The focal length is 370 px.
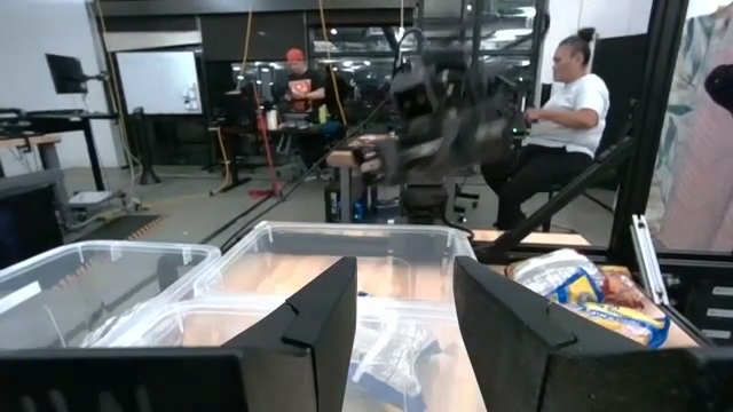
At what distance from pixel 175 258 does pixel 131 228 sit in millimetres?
3267

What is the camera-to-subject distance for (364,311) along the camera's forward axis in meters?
0.293

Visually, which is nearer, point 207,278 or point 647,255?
point 207,278

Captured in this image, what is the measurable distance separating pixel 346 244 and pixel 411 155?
0.138 m

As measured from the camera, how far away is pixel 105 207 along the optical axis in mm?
3534

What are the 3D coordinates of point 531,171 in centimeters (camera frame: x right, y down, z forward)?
(98.1, -22.7, 223.6)

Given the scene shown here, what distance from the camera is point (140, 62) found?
4.502 metres

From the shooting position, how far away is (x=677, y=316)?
0.561 metres

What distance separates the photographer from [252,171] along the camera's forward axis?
465.6cm

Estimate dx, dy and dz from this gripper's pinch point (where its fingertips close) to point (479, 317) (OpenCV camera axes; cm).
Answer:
(1.5, 0.6, -2.5)

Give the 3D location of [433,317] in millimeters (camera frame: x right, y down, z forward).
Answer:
(49, 84, 285)

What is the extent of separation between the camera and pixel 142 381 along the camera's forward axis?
3.5 centimetres

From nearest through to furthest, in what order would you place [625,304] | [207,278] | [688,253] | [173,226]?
1. [207,278]
2. [625,304]
3. [688,253]
4. [173,226]

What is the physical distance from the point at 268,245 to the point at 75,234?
3406 millimetres

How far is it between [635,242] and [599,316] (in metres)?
0.245

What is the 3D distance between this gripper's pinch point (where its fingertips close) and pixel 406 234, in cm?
35.2

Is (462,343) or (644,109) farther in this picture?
(644,109)

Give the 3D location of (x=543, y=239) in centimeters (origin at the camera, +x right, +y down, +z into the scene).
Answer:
(38.9, 7.0, 82.8)

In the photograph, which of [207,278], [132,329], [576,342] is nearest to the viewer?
[576,342]

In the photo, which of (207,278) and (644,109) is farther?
(644,109)

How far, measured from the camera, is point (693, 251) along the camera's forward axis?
75.3cm

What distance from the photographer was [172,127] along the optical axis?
4802 millimetres

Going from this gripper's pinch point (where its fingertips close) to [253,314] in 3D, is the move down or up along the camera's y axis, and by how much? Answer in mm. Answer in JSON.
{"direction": "down", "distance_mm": 65}

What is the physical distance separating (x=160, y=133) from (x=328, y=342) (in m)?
5.576

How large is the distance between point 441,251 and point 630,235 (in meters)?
0.449

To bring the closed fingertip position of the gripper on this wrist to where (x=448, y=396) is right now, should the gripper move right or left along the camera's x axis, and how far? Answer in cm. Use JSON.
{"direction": "right", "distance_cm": 5.5}

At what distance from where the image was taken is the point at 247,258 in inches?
16.51
